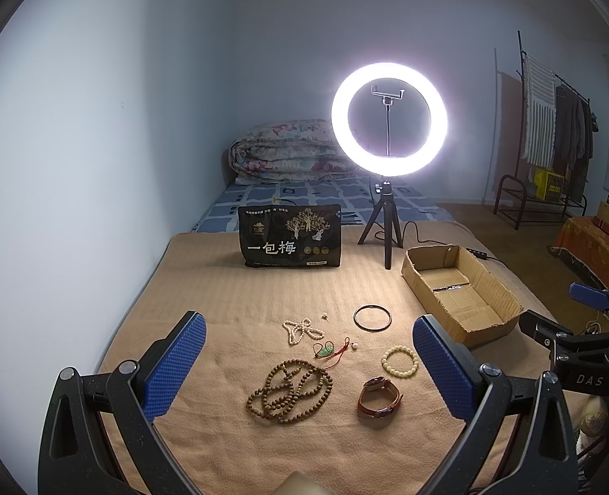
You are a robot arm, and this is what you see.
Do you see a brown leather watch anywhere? yes
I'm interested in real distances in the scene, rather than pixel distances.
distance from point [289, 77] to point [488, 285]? 1.638 m
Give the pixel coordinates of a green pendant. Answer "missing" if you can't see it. [329, 349]
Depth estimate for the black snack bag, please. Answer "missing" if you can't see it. 0.568 m
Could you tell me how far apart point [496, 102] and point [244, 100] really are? 2.111 m
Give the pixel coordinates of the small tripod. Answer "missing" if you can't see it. [388, 222]
